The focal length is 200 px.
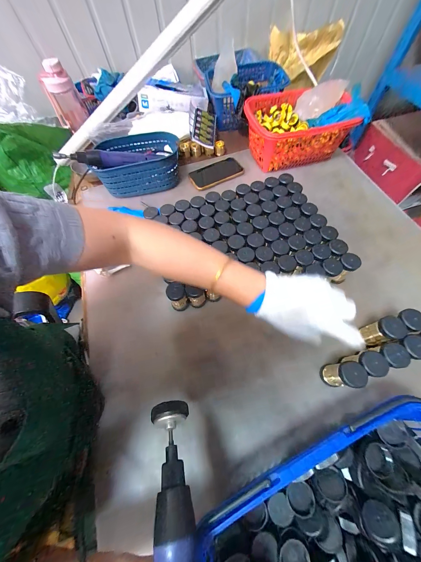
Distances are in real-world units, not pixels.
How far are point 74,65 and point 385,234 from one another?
1091mm

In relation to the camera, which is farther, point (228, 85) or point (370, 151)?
point (370, 151)

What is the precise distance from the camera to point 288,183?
1.527 ft

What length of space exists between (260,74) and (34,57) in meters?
0.669

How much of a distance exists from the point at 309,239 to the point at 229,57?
0.663 m

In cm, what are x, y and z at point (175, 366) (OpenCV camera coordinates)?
(-6.5, 16.1, 38.4)

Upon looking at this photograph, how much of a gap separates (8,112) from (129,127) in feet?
1.561

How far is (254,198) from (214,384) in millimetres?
388

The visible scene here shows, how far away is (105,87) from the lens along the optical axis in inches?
24.84

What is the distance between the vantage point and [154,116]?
61.4 centimetres

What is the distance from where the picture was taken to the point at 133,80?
0.508 m

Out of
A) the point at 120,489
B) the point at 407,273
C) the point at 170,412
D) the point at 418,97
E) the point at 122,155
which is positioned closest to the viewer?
the point at 170,412

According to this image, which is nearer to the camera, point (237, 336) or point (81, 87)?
point (237, 336)

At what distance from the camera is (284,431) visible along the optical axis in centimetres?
32.1

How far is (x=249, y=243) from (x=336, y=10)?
1.033 metres

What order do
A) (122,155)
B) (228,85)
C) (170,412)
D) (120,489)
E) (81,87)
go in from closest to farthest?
(170,412)
(120,489)
(122,155)
(228,85)
(81,87)

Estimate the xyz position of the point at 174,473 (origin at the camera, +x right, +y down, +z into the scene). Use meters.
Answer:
(-0.038, 0.201, 0.215)

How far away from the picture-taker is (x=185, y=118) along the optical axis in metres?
0.634

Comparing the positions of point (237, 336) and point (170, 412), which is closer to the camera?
point (170, 412)

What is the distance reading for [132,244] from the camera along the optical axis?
0.263 m

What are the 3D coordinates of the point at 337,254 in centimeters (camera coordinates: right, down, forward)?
(24.0, -5.0, 38.7)

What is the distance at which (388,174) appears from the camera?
1.065m

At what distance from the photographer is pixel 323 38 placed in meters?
0.676
